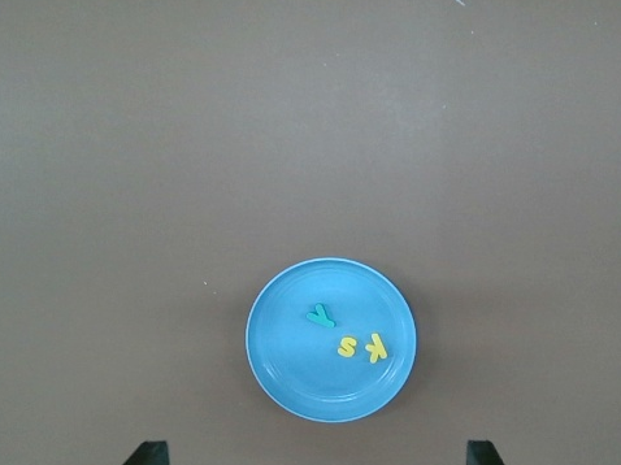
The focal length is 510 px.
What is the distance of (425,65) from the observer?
564 millimetres

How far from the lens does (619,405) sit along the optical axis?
57.0cm

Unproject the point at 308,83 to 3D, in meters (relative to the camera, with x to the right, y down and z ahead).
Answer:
(-0.001, -0.167, 0.580)

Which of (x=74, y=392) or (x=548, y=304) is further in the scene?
(x=74, y=392)

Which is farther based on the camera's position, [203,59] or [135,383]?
[135,383]

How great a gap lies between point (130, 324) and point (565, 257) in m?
0.528

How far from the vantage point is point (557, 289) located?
56.7cm

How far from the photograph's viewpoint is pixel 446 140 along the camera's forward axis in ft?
1.865

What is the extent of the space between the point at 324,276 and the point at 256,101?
21.3cm

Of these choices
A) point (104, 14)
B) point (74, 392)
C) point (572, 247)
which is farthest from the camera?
point (74, 392)

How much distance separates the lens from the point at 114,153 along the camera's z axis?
24.10 inches

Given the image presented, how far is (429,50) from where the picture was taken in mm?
562

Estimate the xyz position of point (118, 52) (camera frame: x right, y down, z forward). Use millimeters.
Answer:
(-216, -204, 601)

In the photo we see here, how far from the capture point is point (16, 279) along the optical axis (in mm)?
640

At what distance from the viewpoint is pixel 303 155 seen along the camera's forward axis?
1.928 feet

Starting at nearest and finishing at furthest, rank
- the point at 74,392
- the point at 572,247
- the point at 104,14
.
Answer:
1. the point at 572,247
2. the point at 104,14
3. the point at 74,392

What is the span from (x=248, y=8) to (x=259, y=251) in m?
0.273

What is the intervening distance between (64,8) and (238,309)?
39.5 centimetres

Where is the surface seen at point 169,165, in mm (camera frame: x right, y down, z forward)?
(-163, -77, 606)

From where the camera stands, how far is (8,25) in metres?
0.613

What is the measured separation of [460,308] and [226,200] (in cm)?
30.3

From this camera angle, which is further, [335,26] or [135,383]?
[135,383]

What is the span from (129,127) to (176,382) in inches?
12.24
